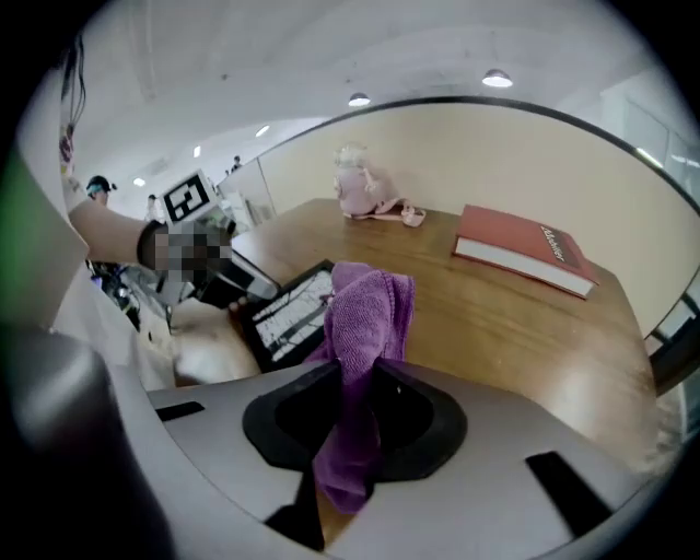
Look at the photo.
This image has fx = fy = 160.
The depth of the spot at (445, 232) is 0.304 meters.
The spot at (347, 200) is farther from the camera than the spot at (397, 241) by 0.089 meters.
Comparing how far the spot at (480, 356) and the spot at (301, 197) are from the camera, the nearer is the spot at (480, 356).
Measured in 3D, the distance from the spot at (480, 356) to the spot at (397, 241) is 0.228 meters.
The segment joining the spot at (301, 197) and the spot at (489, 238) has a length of 0.772 meters.
